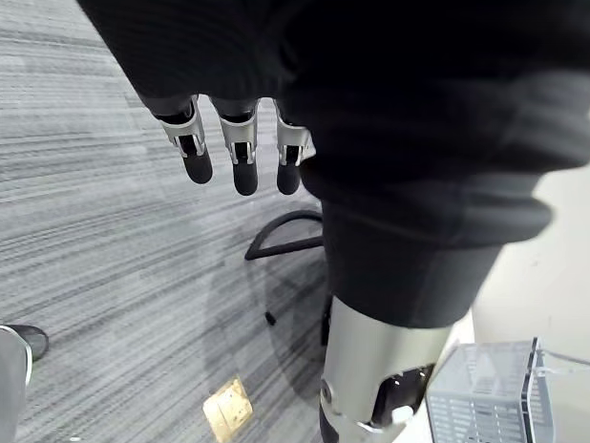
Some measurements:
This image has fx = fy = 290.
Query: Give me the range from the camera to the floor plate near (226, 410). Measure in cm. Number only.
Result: 70.7
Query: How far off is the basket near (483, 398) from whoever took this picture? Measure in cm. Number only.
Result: 57.3
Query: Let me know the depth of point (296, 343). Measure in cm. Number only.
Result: 90.7
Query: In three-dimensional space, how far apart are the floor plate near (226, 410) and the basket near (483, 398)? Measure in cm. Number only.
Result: 58.0
